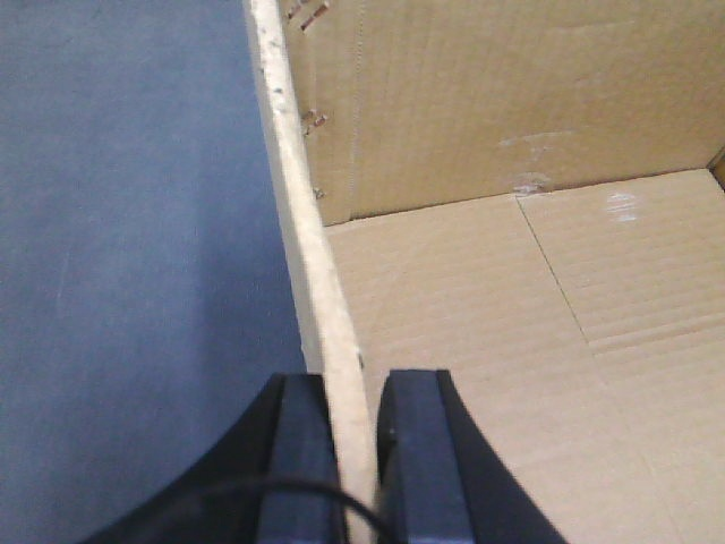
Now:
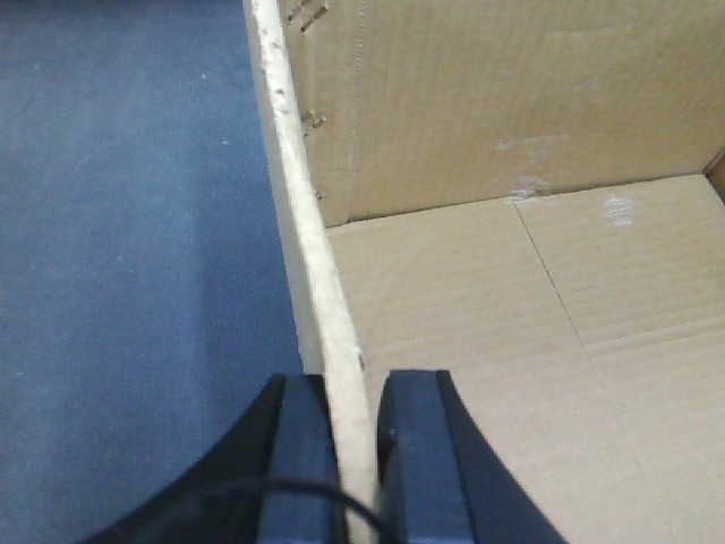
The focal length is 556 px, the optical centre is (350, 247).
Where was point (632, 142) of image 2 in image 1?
[635, 137]
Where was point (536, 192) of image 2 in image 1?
[539, 188]
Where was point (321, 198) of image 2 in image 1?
[322, 197]
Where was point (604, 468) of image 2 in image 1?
[607, 465]
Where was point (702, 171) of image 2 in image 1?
[707, 166]
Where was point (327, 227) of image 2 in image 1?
[328, 225]
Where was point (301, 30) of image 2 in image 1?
[301, 28]
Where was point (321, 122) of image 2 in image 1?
[322, 121]
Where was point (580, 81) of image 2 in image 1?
[582, 76]
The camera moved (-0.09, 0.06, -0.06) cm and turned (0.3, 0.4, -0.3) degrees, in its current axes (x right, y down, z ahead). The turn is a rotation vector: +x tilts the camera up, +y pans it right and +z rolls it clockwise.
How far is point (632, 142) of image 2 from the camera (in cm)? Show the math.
Same point in image 1: (635, 137)
Lens distortion: small
With the camera's turn undone = (635, 137) rotated by (-0.3, -0.4, 0.3) degrees = (630, 142)
Disparity in x = 630 − 632 = -2 px, too small to triangulate
Depth ≈ 34.6 cm
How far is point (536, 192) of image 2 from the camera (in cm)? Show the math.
Same point in image 1: (539, 188)
Lens distortion: small
With the camera's turn undone = (539, 188) rotated by (-0.3, -0.4, 0.3) degrees = (535, 192)
Disparity in x = 535 − 536 = -1 px, too small to triangulate
Depth ≈ 36.6 cm
